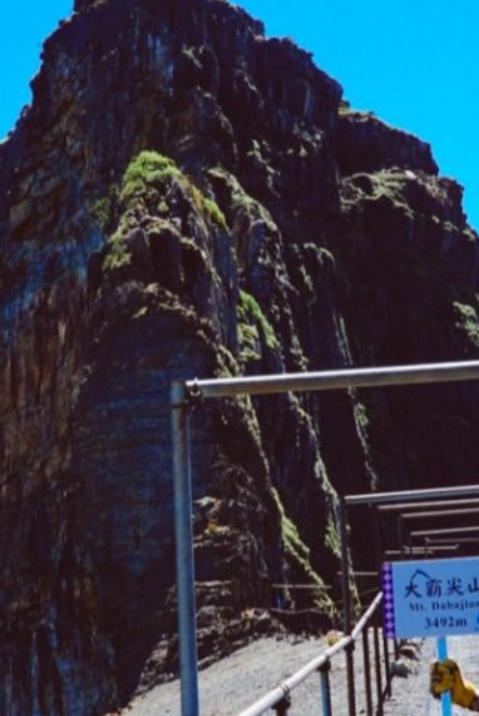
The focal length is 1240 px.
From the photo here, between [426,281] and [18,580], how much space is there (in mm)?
42834

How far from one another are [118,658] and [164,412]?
18.8 ft

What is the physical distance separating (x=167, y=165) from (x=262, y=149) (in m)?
24.9

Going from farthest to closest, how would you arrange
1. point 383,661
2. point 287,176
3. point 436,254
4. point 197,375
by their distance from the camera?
point 436,254 → point 287,176 → point 197,375 → point 383,661

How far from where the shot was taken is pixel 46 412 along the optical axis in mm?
41343

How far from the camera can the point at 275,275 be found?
56510 mm

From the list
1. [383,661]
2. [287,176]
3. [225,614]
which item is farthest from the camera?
[287,176]

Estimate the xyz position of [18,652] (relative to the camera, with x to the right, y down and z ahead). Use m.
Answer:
(-7.01, 9.37, 39.04)

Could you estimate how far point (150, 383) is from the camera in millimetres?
29290

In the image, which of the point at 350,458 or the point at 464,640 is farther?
the point at 350,458

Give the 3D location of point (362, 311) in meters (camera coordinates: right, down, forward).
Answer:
(7.25, -2.75, 73.35)

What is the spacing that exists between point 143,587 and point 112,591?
0.92m

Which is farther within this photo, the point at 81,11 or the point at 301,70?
the point at 301,70

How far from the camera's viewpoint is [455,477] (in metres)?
73.4

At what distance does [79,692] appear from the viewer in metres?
32.0

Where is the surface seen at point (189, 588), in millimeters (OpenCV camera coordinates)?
(-160, 743, 3950)

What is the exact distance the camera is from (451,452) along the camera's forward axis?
243 ft

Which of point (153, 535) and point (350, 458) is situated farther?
point (350, 458)

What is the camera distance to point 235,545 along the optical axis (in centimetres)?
2585

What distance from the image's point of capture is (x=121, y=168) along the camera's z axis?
43844mm

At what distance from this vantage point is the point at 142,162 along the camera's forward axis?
39.6m

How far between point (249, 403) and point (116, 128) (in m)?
15.4

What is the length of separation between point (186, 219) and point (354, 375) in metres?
30.3
